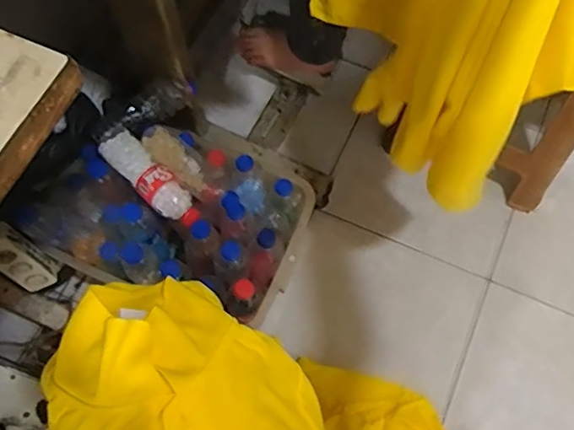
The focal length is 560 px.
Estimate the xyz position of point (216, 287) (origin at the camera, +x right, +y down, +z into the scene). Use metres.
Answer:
(-0.123, 0.128, 0.983)

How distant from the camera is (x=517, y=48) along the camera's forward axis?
53.1cm

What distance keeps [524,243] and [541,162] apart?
0.680 ft

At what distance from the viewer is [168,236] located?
1.136 meters

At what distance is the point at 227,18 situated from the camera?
49.41 inches

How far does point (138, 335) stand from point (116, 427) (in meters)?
0.081

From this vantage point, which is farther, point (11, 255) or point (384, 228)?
point (384, 228)

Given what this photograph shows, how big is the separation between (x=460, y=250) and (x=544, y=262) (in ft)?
0.590

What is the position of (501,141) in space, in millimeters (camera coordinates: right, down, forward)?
(245, -84, 641)

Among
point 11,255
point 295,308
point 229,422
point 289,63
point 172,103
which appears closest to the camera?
point 229,422

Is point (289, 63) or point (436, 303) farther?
point (289, 63)

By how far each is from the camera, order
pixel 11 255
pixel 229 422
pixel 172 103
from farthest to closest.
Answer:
pixel 172 103, pixel 11 255, pixel 229 422

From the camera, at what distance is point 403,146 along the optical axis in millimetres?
693

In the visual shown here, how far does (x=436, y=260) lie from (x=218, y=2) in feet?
2.331

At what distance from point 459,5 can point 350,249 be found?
669mm

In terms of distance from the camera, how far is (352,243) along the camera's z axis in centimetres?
115.9

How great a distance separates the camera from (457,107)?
24.19 inches

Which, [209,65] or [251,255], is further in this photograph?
[209,65]

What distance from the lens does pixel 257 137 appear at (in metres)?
1.272

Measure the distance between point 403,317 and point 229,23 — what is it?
745 millimetres

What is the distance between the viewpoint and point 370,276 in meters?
1.137

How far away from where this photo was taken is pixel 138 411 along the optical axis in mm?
492

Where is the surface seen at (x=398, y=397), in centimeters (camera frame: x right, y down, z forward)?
(20.6, 33.9, 104.2)
